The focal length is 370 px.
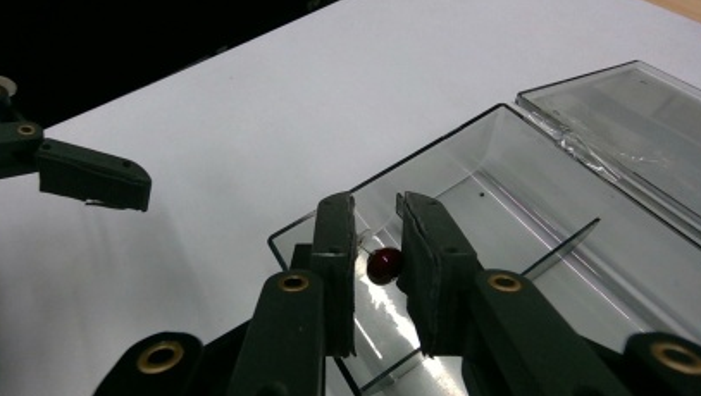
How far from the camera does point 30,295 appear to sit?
0.630 ft

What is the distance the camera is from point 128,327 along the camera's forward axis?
0.176 meters

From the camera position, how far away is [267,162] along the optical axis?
0.740ft

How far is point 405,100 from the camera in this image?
9.54 inches

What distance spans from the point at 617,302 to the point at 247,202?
7.22 inches

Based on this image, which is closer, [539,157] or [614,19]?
[539,157]

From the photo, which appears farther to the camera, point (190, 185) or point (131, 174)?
point (190, 185)

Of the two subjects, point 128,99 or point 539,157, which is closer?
point 539,157

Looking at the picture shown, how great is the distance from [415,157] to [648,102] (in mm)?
156

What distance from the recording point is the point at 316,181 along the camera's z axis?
0.214 metres

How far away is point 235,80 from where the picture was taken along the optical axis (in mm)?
274

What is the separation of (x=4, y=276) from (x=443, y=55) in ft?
0.980

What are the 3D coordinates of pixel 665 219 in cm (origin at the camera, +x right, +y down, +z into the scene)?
(11.1, 0.8, 13.2)

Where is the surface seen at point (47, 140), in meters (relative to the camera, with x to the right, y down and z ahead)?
(-0.116, -0.022, 0.140)

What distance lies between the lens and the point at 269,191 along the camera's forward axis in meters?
0.213

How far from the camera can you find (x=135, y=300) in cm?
18.4

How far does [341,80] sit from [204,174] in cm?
11.3

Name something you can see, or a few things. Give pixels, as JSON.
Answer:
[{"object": "bead", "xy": [383, 266]}]
